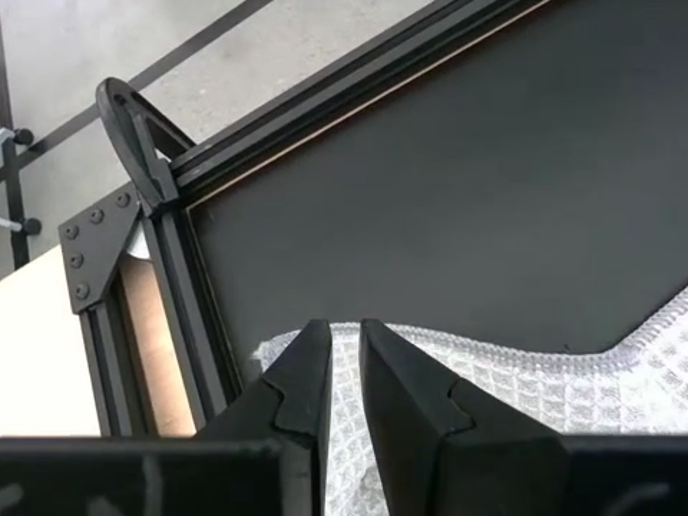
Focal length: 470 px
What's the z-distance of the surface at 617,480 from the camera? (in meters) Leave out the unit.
0.038
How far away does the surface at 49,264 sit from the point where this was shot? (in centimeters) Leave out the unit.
28.1
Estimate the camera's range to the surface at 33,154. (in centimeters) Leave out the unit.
156.9
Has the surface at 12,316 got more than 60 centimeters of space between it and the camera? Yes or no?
no
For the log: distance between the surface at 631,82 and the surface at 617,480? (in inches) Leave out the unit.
9.1
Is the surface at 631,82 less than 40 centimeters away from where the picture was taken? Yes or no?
yes
